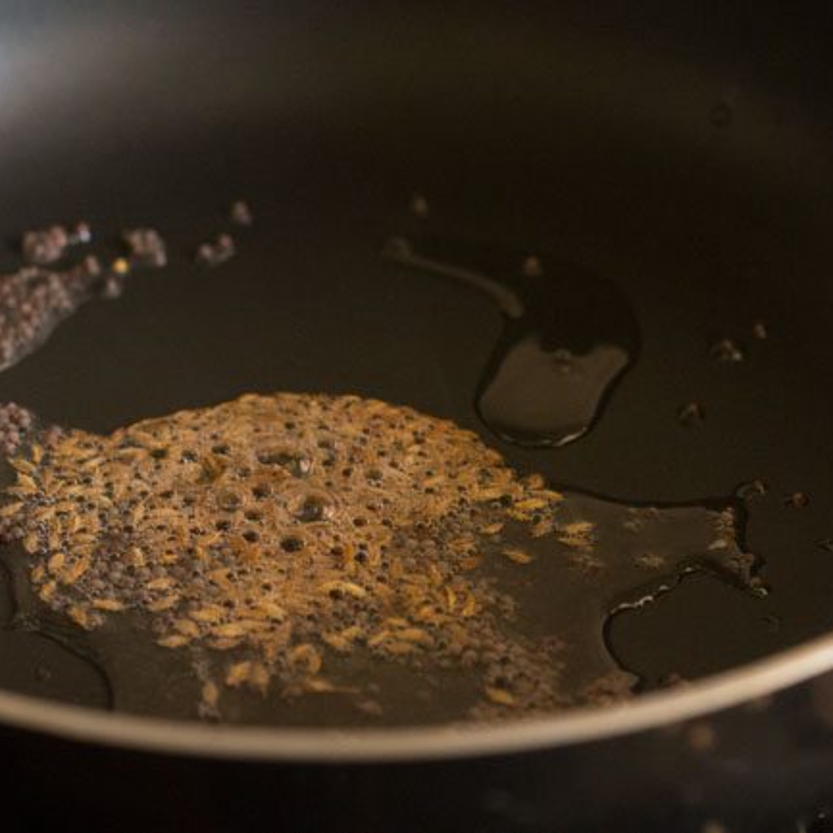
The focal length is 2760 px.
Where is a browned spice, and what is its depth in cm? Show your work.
Pixel: (293, 539)
Opposite edges: (10, 504), (587, 556)
Apparent size = sqrt((587 - 10)^2 + (556 - 504)^2) = 579 px
Physical size ≈ 9.0 cm
Depth = focal length * physical size / apparent size = 2760 * 9.0 / 579 = 42.9 cm
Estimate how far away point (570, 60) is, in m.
0.505
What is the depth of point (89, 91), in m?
0.503
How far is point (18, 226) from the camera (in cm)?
48.7
